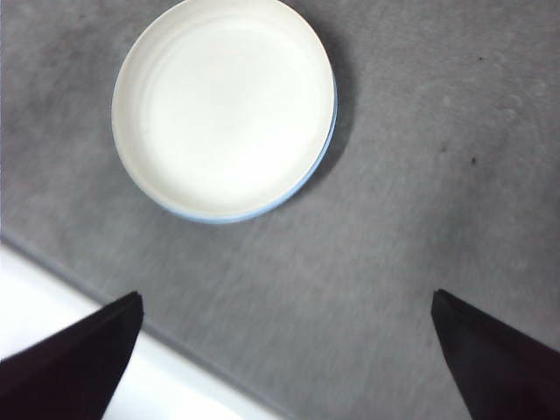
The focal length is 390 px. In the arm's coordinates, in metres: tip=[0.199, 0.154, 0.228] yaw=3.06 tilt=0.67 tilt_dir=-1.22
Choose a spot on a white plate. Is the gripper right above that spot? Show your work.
White plate: at (224, 96)
Going straight down, the gripper lands at: (367, 302)
Offset right in the image: about -0.123 m
Offset up in the image: about 0.187 m
Image right, in the arm's axes = (cos(yaw), sin(yaw)) = (cos(3.06), sin(3.06)) = (-0.997, 0.082)
Image up, in the arm's axes = (-sin(yaw), cos(yaw)) = (-0.082, -0.997)
Move = offset right * image right + offset up * image up = -0.123 * (-0.997, 0.082) + 0.187 * (-0.082, -0.997) = (0.107, -0.197) m
New position = tip + move = (0.199, 0.154) + (0.107, -0.197) = (0.306, -0.043) m
Length of the move = sqrt(0.107^2 + (-0.197)^2) = 0.224 m
Lined up (within 0.02 m)? 0.224 >= 0.02, so no
